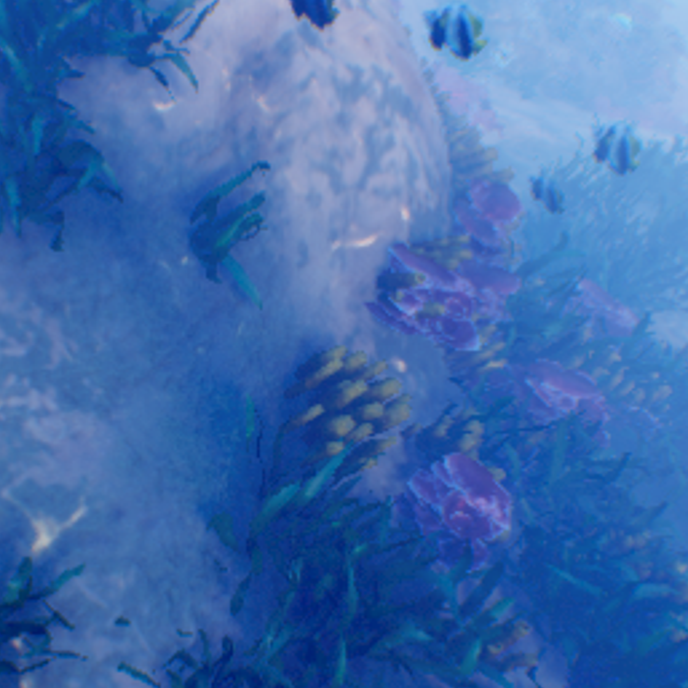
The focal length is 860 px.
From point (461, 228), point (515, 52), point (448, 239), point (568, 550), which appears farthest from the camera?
point (515, 52)

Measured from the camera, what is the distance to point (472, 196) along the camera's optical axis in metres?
10.8

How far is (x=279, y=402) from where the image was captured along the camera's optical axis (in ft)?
26.5

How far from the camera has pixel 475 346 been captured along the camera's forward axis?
9348 millimetres

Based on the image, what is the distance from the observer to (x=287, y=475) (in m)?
7.56

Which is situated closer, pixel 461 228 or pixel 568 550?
pixel 568 550

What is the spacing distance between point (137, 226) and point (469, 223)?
4.41 meters

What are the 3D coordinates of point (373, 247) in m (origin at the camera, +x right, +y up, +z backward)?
(0.26, 0.98, -9.29)

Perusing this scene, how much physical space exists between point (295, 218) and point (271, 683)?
14.8 feet

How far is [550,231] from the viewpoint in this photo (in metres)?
16.0

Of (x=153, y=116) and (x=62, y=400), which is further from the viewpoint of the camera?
(x=153, y=116)

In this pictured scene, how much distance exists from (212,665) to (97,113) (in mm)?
4991

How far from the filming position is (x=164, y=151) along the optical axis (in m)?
8.13

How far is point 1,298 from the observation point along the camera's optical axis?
6.61 m

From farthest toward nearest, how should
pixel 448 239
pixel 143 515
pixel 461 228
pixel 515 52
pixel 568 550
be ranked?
pixel 515 52, pixel 461 228, pixel 448 239, pixel 568 550, pixel 143 515

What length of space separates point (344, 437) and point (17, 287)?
3.16 meters

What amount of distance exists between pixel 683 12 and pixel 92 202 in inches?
1798

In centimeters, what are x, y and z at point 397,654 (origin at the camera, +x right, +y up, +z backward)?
(40, -248, -668)

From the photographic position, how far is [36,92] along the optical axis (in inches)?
281

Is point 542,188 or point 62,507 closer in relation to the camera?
point 62,507

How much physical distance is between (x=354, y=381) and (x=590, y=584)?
10.0 ft

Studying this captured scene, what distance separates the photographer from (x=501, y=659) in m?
8.03

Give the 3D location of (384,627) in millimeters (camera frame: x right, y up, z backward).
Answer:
(288, -2199, -6478)
